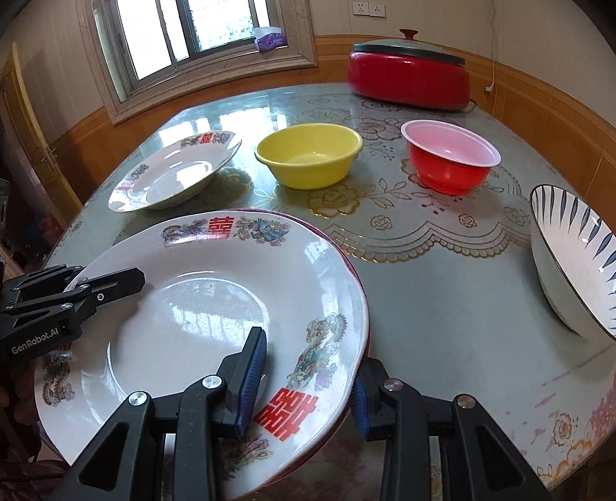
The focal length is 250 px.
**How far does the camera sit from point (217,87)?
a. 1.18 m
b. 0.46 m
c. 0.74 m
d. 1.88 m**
a

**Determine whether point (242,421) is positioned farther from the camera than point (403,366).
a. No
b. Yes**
a

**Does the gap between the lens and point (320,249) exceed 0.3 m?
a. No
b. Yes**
a

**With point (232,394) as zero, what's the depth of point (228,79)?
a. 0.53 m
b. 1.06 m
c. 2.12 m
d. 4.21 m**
b

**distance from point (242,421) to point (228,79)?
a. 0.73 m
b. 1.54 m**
b

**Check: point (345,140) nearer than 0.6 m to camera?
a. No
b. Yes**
b

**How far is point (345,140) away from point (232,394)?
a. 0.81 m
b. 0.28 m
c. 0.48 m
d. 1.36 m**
b

